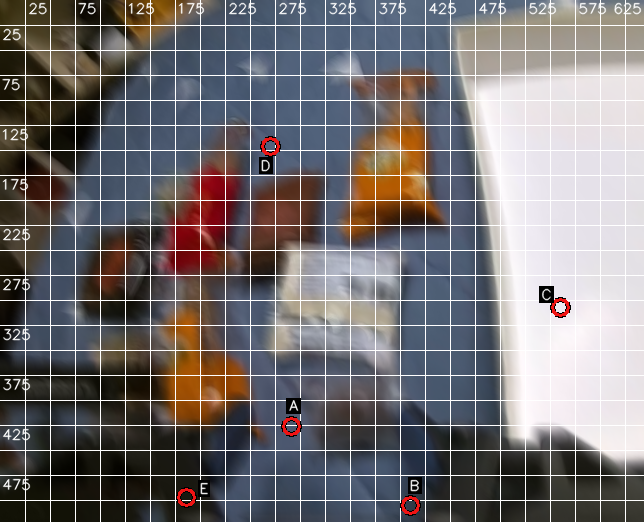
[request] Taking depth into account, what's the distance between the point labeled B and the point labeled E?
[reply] Approximately 0.142 meters
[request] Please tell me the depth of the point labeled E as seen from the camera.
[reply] Approximately 0.060 meters
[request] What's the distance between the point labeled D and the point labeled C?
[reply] Approximately 0.255 meters
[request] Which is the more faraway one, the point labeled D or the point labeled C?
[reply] The point labeled D
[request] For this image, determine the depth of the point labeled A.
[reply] Approximately 0.210 meters
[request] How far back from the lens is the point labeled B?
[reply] Approximately 0.164 meters
